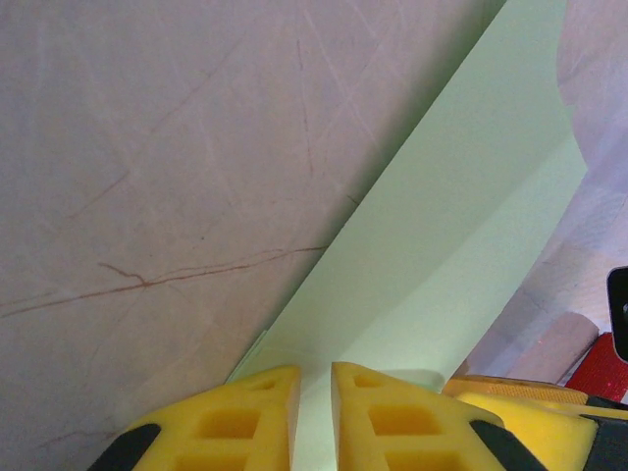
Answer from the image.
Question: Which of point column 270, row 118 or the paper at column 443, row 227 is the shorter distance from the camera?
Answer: Point column 270, row 118 is closer to the camera.

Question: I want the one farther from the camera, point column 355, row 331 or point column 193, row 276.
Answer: I think point column 355, row 331.

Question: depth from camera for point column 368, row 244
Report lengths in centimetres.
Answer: 9.1 centimetres or so.

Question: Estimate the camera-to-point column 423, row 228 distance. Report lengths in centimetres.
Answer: About 10.3 centimetres.

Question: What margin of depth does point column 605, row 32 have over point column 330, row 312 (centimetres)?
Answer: Around 3.5 centimetres deeper.

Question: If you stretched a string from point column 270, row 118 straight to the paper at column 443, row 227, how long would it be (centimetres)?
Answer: ~6.7 centimetres

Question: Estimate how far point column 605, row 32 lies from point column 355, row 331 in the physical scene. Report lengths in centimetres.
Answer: About 12.9 centimetres apart.

